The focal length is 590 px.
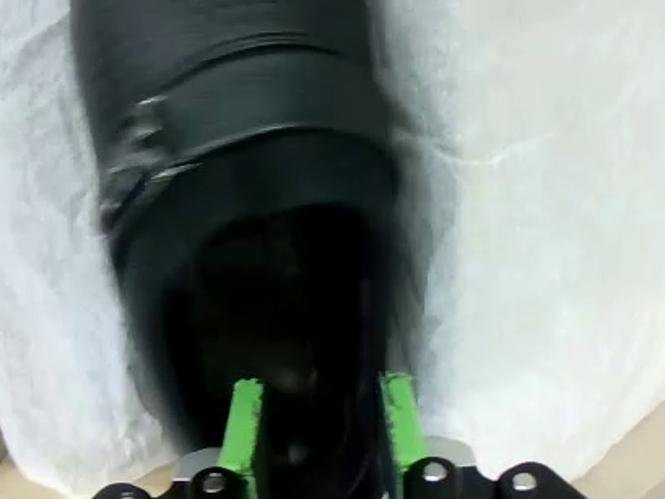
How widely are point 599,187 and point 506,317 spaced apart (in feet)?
0.169

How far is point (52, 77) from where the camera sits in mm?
170

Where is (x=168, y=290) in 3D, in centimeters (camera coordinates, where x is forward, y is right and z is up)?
(11.6, -3.3, -0.8)

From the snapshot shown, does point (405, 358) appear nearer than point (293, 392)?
No

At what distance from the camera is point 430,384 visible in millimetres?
172

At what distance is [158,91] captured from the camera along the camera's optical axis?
4.19 inches

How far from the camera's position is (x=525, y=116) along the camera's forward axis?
0.481 feet

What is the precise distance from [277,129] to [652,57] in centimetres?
14.0

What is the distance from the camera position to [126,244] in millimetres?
114

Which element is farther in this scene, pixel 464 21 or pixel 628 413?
pixel 628 413

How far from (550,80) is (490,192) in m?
0.035

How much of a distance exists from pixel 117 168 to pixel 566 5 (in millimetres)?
120

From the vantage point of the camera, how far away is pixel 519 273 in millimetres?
165

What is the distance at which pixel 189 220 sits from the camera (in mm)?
107

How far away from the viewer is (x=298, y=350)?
5.32 inches

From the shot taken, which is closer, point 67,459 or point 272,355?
point 272,355

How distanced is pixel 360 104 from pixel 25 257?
0.485 ft

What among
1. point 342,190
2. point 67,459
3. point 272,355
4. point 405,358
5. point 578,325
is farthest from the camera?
point 67,459

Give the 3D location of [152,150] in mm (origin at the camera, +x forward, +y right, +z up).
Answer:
(105, -34, 18)

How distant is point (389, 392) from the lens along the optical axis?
0.130 m

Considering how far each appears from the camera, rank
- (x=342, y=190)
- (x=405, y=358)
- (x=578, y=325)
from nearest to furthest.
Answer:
(x=342, y=190) < (x=405, y=358) < (x=578, y=325)

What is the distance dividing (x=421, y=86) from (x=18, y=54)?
0.426 ft

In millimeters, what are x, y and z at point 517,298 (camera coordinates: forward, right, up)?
(168, 55, -15)
